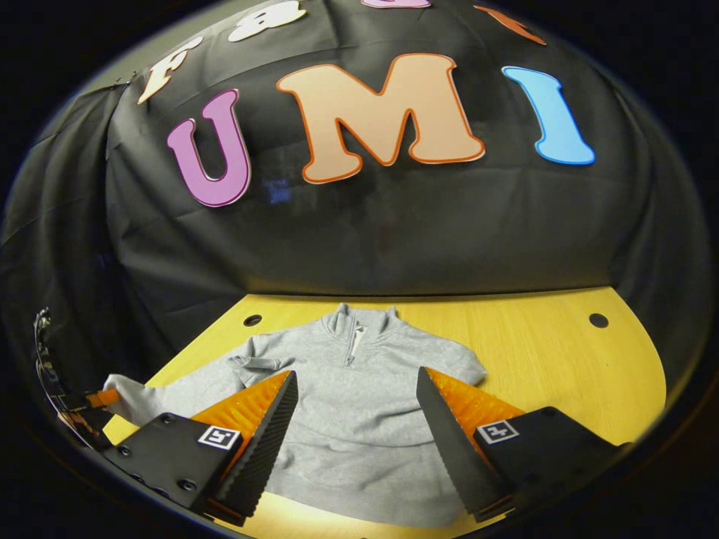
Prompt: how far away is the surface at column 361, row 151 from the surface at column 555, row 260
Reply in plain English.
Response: The surface at column 555, row 260 and the surface at column 361, row 151 sit about 50.3 centimetres from each other.

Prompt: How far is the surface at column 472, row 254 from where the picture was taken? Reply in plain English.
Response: From the viewpoint of this photo, the surface at column 472, row 254 is 47.5 centimetres away.

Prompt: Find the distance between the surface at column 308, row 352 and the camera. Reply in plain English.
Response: Relative to the camera, the surface at column 308, row 352 sits at a depth of 45.3 centimetres.

